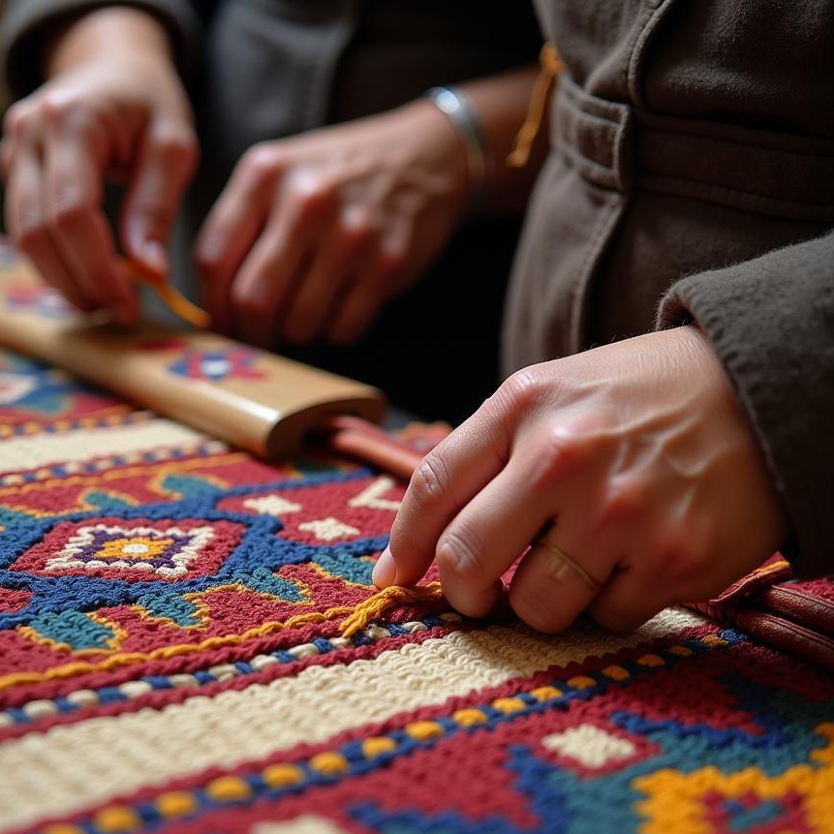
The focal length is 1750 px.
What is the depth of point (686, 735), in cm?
42.2
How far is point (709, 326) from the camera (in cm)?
44.4
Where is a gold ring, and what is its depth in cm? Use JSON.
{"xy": [568, 567], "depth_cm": 44.8}
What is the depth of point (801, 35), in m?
0.508
